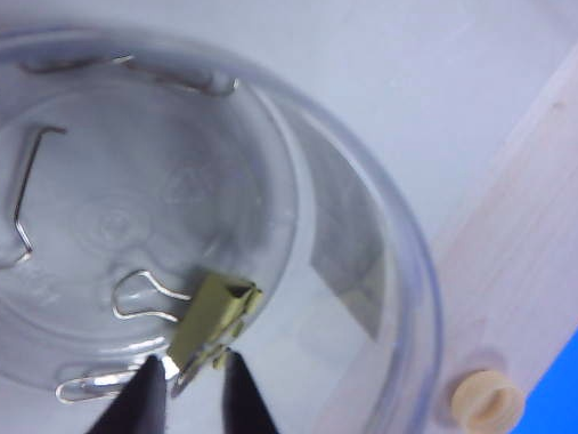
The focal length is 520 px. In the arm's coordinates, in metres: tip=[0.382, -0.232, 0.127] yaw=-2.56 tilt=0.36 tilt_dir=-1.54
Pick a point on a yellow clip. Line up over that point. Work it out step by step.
Yellow clip: at (213, 324)
Going straight down, the gripper lands at: (181, 269)
Error right in the picture ~ 0.008 m
Error up in the picture ~ -0.011 m
Picture right, in the arm's axes = (cos(yaw), sin(yaw)) = (cos(-2.56), sin(-2.56)) = (-0.836, -0.549)
Picture up, in the arm's axes = (-sin(yaw), cos(yaw)) = (0.549, -0.836)
Move = error right * picture right + error up * picture up = 0.008 * (-0.836, -0.549) + (-0.011) * (0.549, -0.836) = (-0.013, 0.005) m
Goal = tip + move = (0.382, -0.232) + (-0.013, 0.005) = (0.369, -0.227) m
Distance to move = sqrt((-0.013)**2 + 0.005**2) = 0.014 m
Lined up before moving (within 0.02 m)? 0.014 < 0.02, so yes
